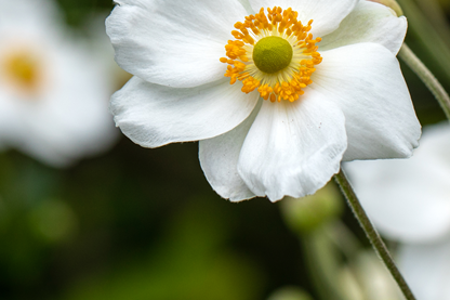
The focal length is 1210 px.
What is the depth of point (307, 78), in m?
0.24
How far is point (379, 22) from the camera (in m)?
0.23
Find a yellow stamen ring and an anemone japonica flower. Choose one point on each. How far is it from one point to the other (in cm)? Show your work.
Yellow stamen ring: at (273, 54), depth ≈ 24.2 cm
Anemone japonica flower: at (268, 55), depth ≈ 24.2 cm
Gap in the image plane ≈ 0.1 cm
Depth gap = 24.2 - 24.2 = 0.0 cm
Total distance = √(gap in the image plane² + depth gap²) = √(0.1² + 0.0²) = 0.1 cm
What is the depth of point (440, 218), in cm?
33.5
